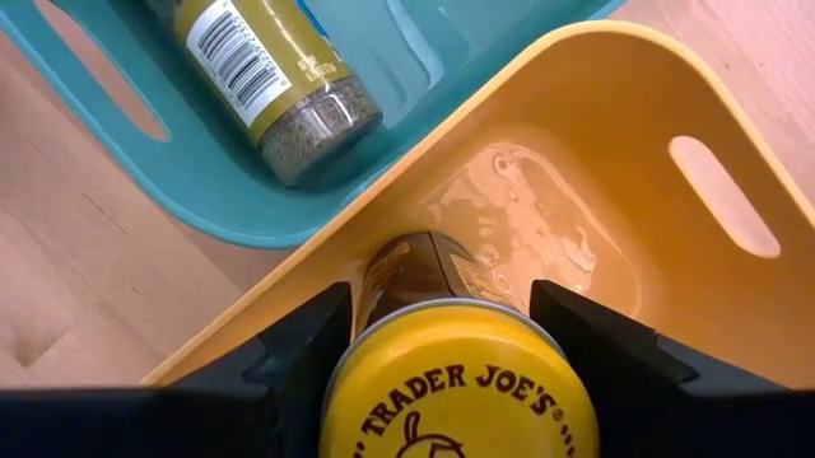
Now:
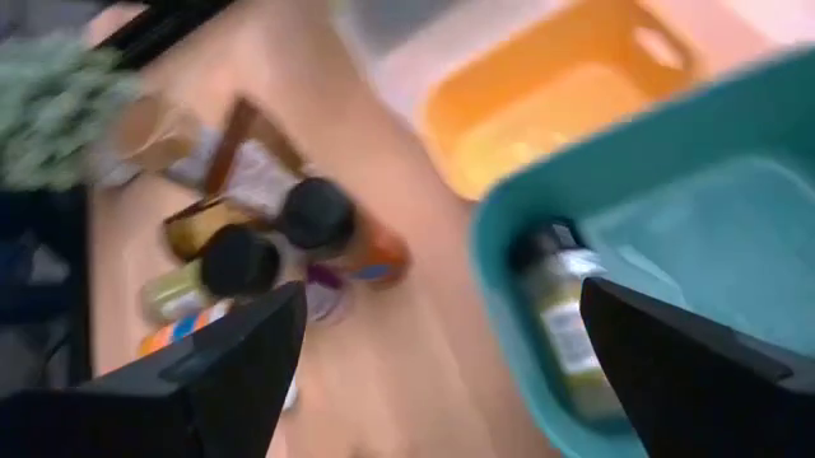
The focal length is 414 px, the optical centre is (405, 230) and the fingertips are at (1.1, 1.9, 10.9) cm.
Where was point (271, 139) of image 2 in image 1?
out of view
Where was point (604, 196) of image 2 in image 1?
out of view
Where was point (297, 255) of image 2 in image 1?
out of view
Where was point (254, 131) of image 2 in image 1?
out of view
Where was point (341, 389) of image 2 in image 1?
out of view
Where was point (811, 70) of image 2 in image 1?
out of view
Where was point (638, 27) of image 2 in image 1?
out of view
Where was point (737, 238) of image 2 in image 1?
out of view
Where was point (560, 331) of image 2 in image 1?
[213, 56]
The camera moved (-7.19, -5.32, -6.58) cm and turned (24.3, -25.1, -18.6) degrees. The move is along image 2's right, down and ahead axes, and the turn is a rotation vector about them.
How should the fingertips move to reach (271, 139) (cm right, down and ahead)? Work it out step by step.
Same point in image 1: out of view, so can't triangulate
Depth ≈ 28.6 cm
Right of the camera = (x - centre x) × depth / focal length = (271 - 405) × 28.6 / 414 = -9.3 cm
Down from the camera = (y - centre y) × depth / focal length = (139 - 230) × 28.6 / 414 = -6.3 cm
From the fingertips = (right, down, depth) - fingertips = (-9.3, -6.3, 28.6) - (1.1, 1.9, 10.9) = (-10.4, -8.2, 17.7) cm
If I closed now, would that point be between the fingertips? no
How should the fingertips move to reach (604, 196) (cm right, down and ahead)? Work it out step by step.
Same point in image 1: out of view, so can't triangulate
Depth ≈ 25.2 cm
Right of the camera = (x - centre x) × depth / focal length = (604 - 405) × 25.2 / 414 = 12.1 cm
Down from the camera = (y - centre y) × depth / focal length = (196 - 230) × 25.2 / 414 = -2.1 cm
From the fingertips = (right, down, depth) - fingertips = (12.1, -2.1, 25.2) - (1.1, 1.9, 10.9) = (11.0, -4.0, 14.3) cm
If I closed now, would that point be between the fingertips? no
